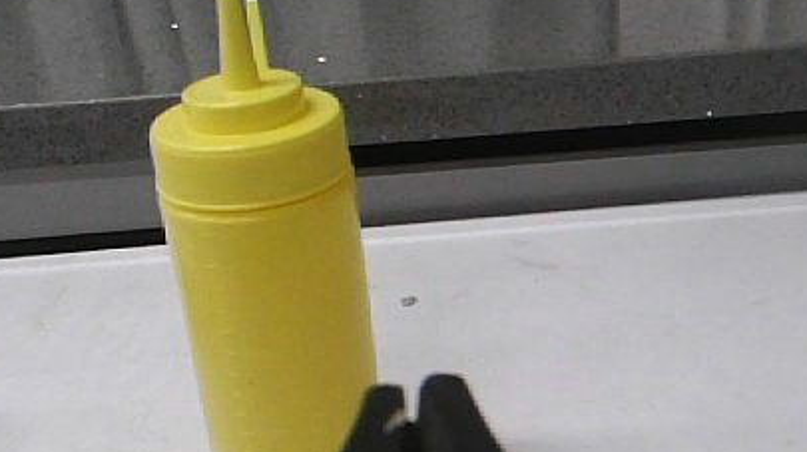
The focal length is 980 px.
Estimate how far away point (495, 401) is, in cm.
43.2
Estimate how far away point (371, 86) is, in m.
0.573
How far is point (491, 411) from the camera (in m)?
0.426
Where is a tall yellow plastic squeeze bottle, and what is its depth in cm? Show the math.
Pixel: (254, 174)
Edge pixels: (174, 256), (360, 221)
Span in the image = sqrt((360 - 174)^2 + (256 - 221)^2) = 189 px
True span ≈ 6.0 cm
Depth = focal length * true span / span in the image = 980 * 6.0 / 189 = 31.1 cm
